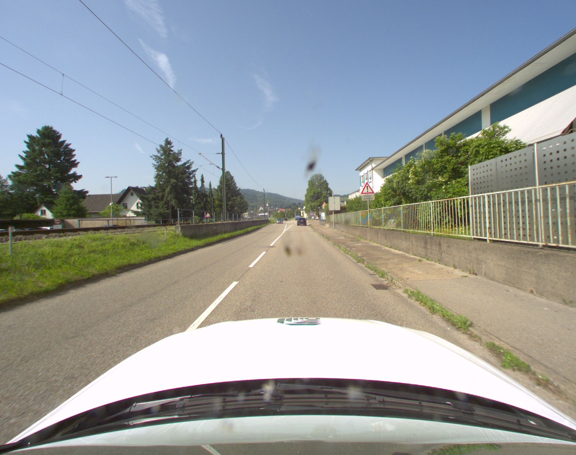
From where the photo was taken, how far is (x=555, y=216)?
14.4 feet

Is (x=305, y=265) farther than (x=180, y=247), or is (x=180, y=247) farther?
(x=180, y=247)

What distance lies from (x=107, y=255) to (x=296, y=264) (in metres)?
6.12

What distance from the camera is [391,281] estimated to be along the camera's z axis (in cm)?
627

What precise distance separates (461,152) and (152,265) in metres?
12.3

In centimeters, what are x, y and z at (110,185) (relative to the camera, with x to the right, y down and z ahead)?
(-2334, -550, 3533)

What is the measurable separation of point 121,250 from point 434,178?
1207cm

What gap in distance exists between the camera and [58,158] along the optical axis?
2556 inches

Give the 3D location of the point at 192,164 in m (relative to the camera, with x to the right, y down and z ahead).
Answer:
(-20.12, -13.14, 55.72)

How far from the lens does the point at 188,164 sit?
56.5 metres

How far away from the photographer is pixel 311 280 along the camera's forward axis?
6519 mm

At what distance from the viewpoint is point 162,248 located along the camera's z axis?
11525 millimetres

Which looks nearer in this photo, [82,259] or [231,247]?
[82,259]

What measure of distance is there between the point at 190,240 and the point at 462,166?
13926 millimetres

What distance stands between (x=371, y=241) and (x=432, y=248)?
6.78 m

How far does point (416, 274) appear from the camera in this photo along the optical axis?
6.51 metres

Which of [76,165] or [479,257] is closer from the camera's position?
[479,257]

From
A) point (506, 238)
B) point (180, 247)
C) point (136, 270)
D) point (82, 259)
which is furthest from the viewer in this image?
point (180, 247)

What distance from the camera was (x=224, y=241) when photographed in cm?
1866

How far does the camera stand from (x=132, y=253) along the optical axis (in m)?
9.82

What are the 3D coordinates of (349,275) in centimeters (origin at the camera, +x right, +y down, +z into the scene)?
(166, 125, 710)

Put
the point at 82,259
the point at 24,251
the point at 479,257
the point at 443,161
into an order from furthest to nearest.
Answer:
the point at 443,161, the point at 82,259, the point at 24,251, the point at 479,257

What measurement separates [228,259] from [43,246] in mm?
5381
